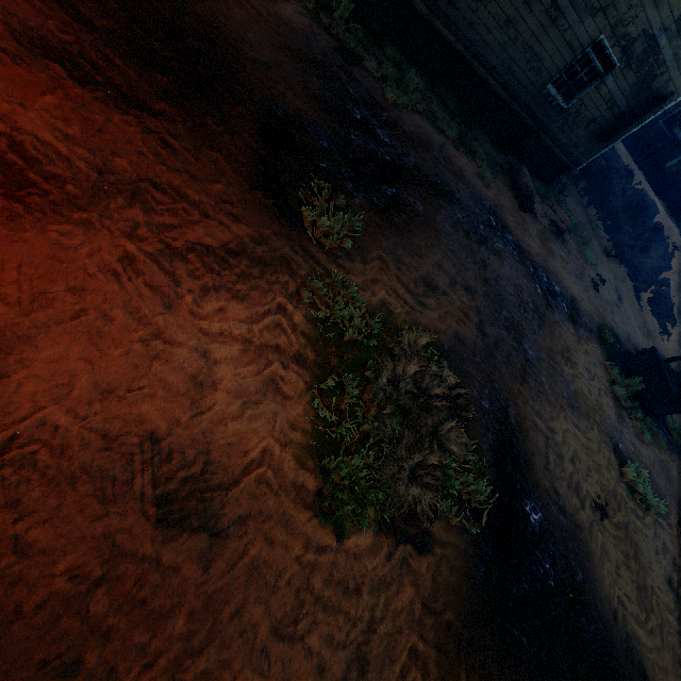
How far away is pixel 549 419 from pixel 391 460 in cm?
405

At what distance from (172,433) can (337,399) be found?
1.49 meters

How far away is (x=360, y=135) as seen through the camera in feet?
19.2

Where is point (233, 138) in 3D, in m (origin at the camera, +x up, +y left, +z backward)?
(2.33, 1.23, -3.93)

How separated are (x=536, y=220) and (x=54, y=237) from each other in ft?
39.9

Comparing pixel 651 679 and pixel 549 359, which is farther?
pixel 549 359

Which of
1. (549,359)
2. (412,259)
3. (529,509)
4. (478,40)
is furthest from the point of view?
(478,40)

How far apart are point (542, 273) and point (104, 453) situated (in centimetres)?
997

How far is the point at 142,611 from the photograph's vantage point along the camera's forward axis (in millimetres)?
1946

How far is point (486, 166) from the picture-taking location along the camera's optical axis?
979 cm

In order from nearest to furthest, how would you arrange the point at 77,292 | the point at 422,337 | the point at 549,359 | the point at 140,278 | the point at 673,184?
the point at 77,292, the point at 140,278, the point at 422,337, the point at 549,359, the point at 673,184

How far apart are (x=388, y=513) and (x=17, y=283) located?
3.33m

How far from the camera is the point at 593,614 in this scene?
14.4 feet

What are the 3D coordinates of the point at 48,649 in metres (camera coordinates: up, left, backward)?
(-1.53, 1.45, -1.69)

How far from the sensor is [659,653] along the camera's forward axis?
497cm

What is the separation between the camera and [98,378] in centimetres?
225

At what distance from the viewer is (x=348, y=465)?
3.11 metres

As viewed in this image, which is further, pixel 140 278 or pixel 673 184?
pixel 673 184

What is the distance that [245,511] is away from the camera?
2.45 meters

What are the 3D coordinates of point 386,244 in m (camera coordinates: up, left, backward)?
(1.42, -0.68, -5.01)

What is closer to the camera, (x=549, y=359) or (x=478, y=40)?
(x=549, y=359)

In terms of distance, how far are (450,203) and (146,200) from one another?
5946mm

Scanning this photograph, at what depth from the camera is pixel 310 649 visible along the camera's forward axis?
237 centimetres
